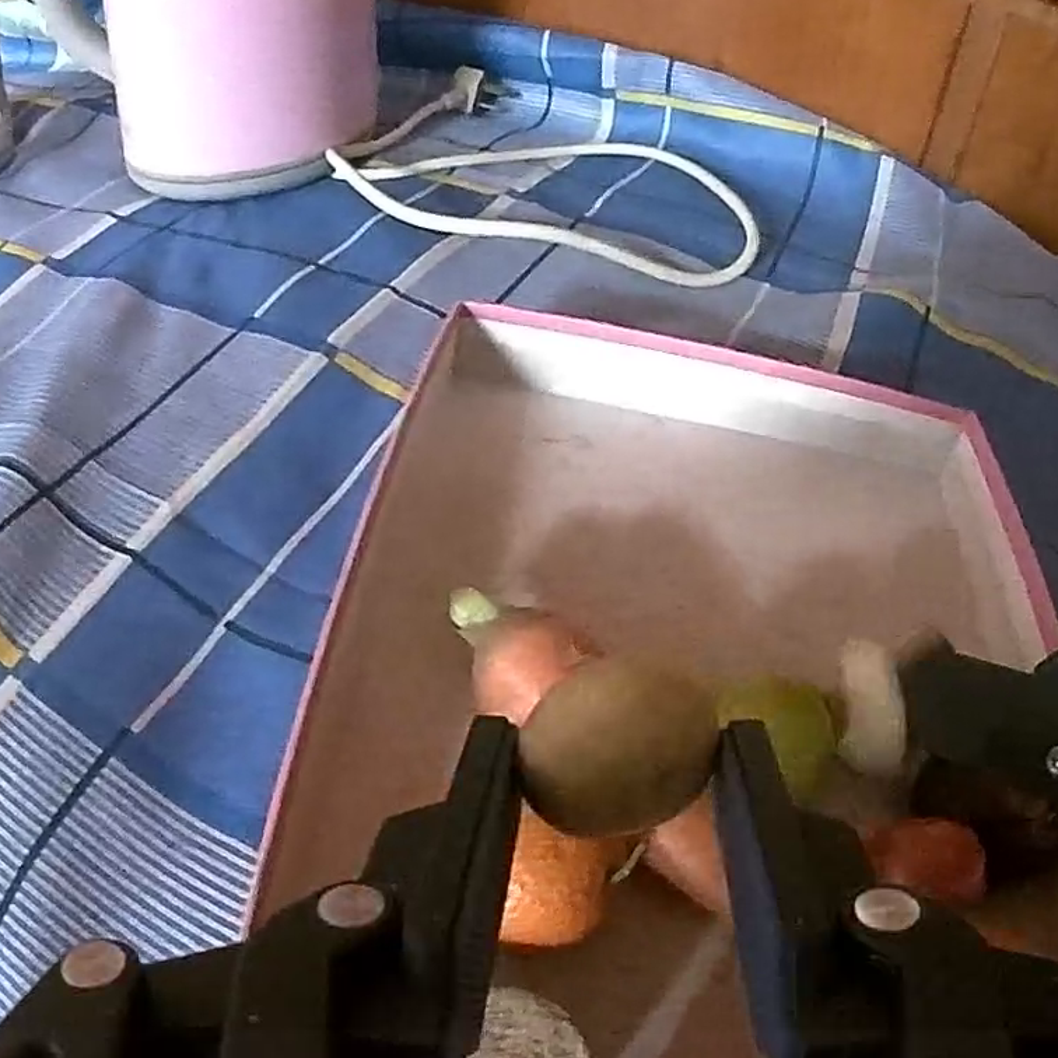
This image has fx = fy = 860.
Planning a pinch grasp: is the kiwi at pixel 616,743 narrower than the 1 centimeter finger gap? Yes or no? no
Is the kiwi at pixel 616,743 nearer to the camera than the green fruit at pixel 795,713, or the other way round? kiwi
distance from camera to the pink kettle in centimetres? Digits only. 32.7
